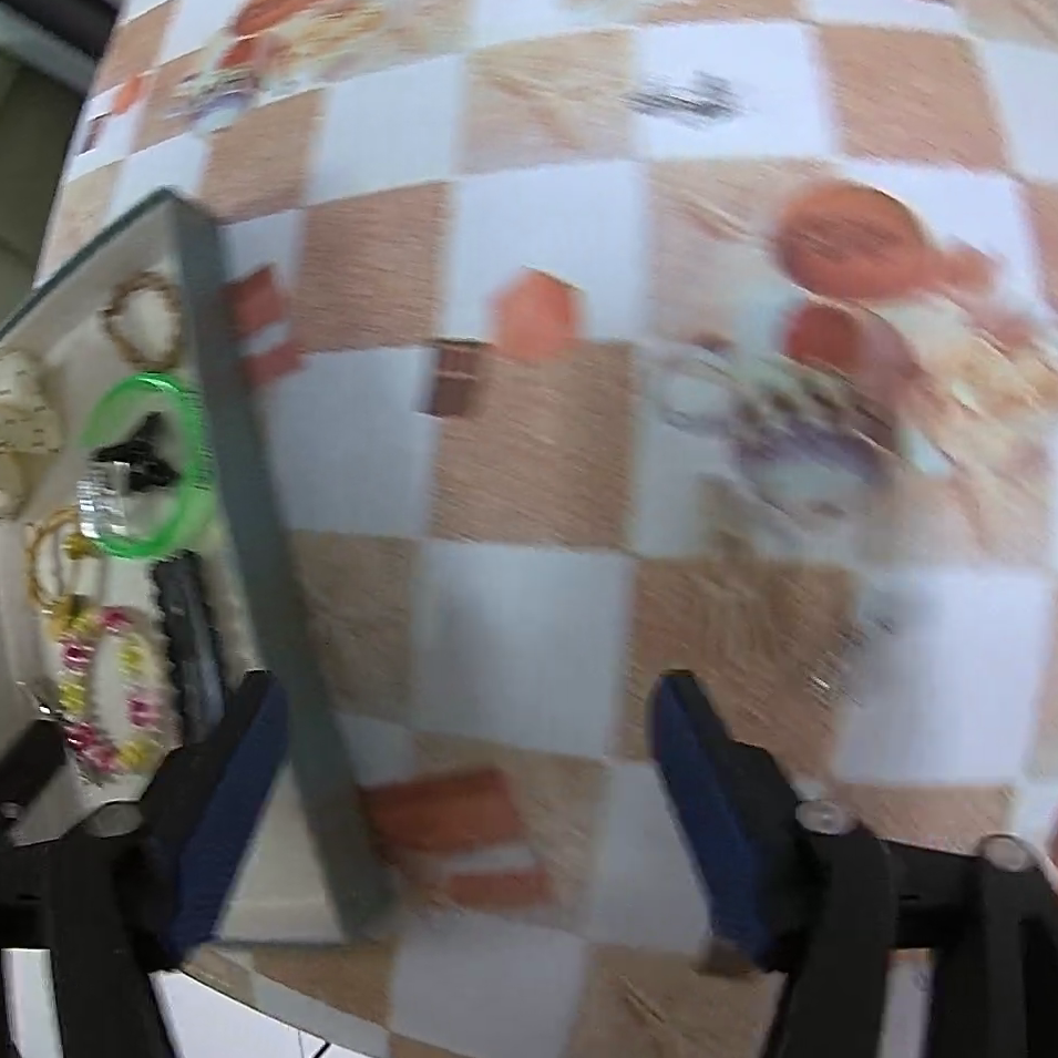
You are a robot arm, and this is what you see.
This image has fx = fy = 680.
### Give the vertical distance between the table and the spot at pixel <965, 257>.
It's 0.0 cm up.

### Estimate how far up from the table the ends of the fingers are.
I'd estimate 7.7 cm.

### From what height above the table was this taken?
The camera is at 19.9 cm.

